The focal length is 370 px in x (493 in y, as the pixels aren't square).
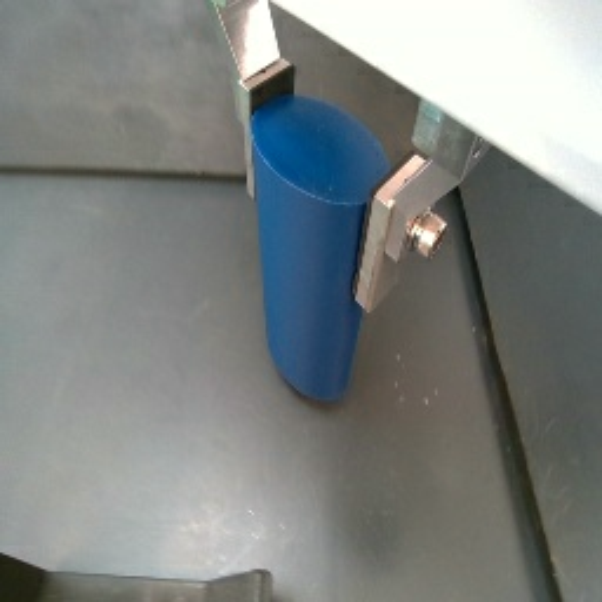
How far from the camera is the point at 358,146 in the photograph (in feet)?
0.42

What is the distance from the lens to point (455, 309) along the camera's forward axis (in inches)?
9.06

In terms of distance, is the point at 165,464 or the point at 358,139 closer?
the point at 358,139

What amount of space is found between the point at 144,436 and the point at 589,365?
221 mm

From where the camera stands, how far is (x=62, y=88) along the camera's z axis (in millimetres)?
281

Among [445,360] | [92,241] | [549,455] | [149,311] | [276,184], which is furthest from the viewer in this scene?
[92,241]

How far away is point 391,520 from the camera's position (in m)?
0.17

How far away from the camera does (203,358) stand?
217mm

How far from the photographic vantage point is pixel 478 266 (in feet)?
0.76

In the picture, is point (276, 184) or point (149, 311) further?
point (149, 311)

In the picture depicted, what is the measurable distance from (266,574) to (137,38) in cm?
28.2

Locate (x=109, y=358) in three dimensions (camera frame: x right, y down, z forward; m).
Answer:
(-0.110, 0.025, 0.218)

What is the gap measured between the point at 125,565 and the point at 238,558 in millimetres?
52

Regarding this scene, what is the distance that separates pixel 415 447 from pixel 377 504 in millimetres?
30

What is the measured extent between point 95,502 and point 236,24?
0.575ft

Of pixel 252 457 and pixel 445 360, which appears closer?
pixel 252 457

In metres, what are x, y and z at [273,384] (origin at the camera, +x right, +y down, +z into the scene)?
(-0.011, 0.034, 0.209)

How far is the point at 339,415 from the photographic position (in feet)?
0.65

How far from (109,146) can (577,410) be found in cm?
32.5

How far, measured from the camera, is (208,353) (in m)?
0.22

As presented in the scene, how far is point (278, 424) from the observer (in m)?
0.20

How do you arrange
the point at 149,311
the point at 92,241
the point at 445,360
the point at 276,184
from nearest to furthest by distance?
1. the point at 276,184
2. the point at 445,360
3. the point at 149,311
4. the point at 92,241

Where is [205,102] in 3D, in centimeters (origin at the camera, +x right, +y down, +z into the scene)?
(-6.6, -11.3, 27.5)
